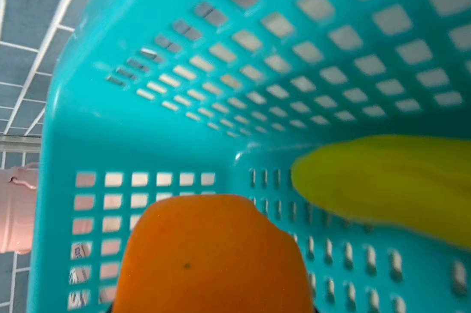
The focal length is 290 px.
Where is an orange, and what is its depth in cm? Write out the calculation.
Pixel: (240, 289)
Endpoints: (117, 283), (307, 283)
Size in the image = 307 - 117 = 190 px
Actual size: about 4.6 cm
Distance from the camera = focal length * actual size / size in the image = 290 * 4.6 / 190 = 7.0 cm
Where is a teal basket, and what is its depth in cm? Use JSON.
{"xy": [320, 1], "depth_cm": 6.9}
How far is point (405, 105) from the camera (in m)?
0.095
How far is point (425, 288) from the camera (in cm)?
10.1
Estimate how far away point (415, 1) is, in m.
0.064
